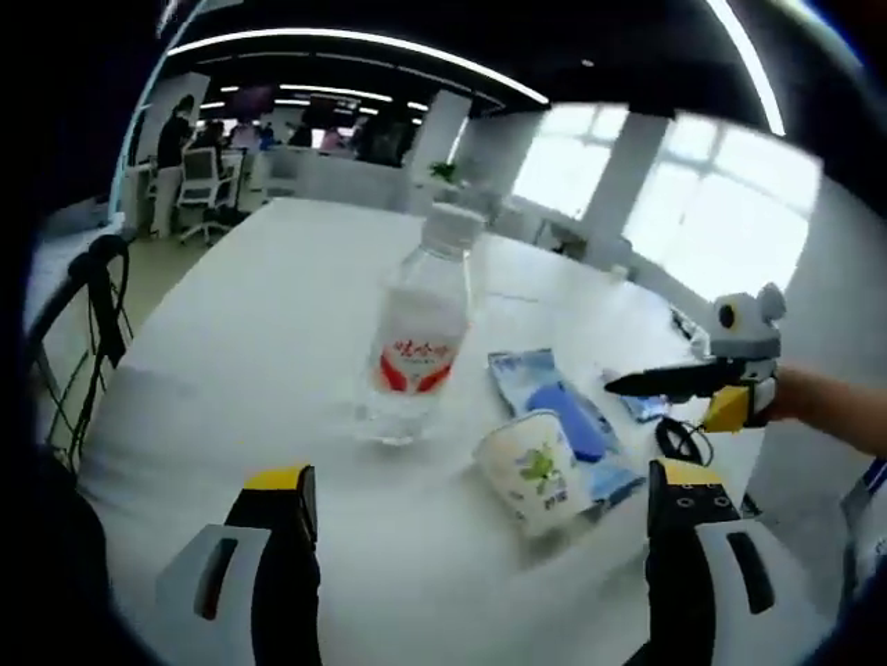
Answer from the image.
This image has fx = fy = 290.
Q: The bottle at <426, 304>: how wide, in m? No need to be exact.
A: 0.05
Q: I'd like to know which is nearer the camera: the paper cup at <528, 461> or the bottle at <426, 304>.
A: bottle
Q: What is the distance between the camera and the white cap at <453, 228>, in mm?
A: 141
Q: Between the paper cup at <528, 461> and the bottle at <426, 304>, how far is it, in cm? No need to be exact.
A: 12
